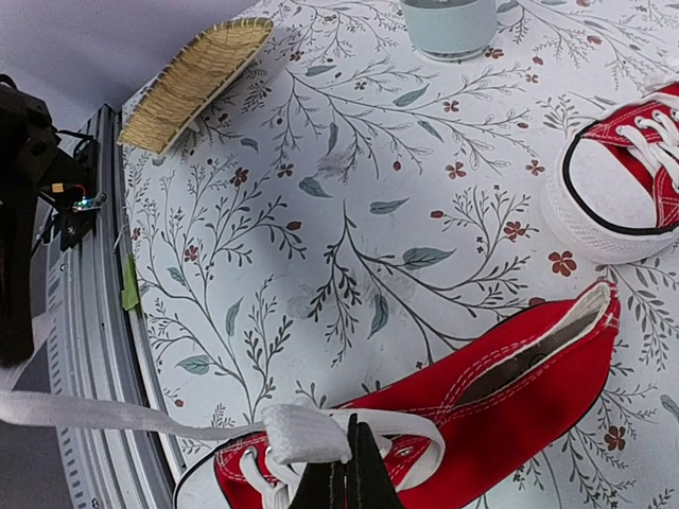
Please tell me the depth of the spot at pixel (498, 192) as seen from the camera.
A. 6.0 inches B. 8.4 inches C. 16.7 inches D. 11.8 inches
B
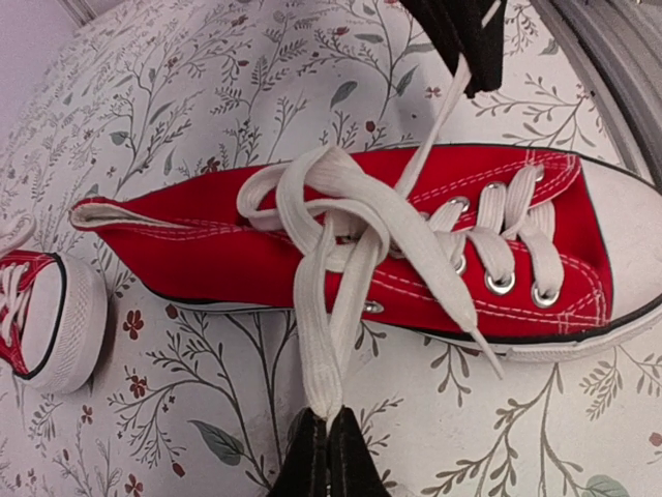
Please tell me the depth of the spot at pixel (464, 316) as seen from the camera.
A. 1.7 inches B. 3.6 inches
B
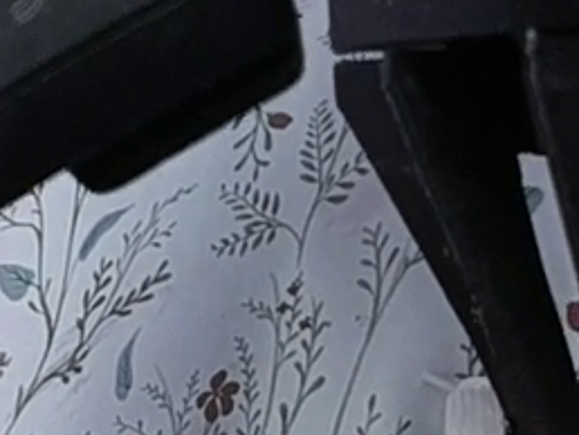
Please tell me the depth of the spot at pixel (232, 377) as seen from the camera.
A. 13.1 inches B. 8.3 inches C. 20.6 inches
B
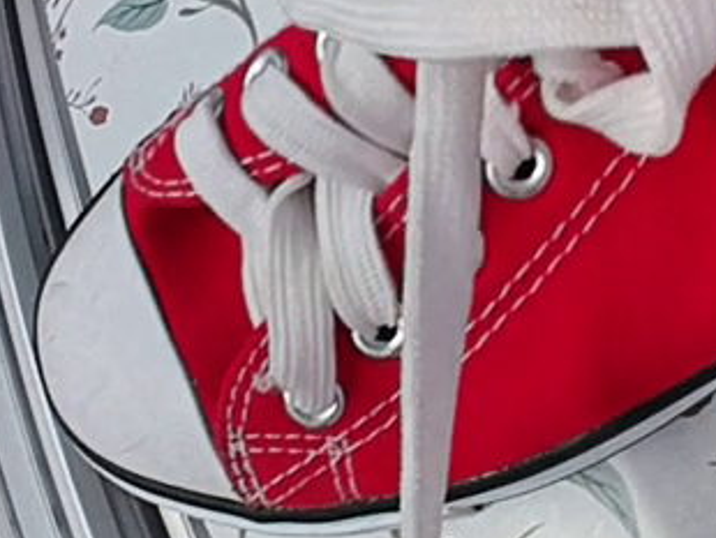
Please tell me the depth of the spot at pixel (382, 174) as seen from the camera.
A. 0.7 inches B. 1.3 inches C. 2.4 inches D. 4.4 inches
D
